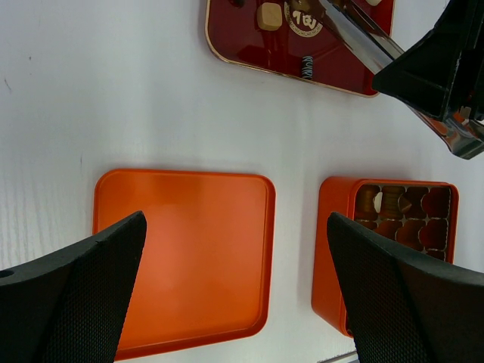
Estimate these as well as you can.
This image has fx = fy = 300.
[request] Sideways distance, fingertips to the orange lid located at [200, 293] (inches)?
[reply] 1.6 inches left
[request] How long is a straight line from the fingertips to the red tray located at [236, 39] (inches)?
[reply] around 9.4 inches
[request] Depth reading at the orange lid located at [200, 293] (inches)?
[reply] around 12.6 inches
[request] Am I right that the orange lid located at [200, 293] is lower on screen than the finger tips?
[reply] yes
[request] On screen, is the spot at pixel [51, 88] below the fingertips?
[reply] no
